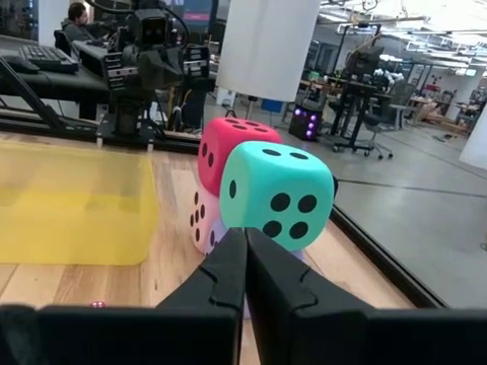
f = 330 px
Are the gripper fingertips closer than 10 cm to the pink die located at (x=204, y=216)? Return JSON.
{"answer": false}

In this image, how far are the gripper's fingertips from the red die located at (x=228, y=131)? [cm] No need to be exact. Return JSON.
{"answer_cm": 25}

